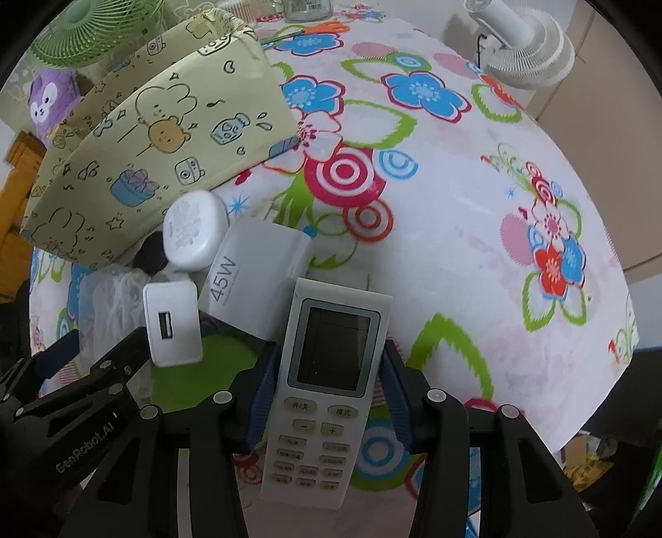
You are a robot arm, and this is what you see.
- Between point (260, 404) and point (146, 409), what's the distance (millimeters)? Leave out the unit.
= 41
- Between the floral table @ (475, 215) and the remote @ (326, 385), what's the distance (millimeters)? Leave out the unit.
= 135
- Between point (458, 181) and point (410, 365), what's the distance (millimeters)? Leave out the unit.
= 123
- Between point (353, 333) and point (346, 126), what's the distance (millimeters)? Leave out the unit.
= 151
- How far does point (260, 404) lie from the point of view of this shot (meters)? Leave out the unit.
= 0.076
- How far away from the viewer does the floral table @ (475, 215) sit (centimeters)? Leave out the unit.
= 14.2
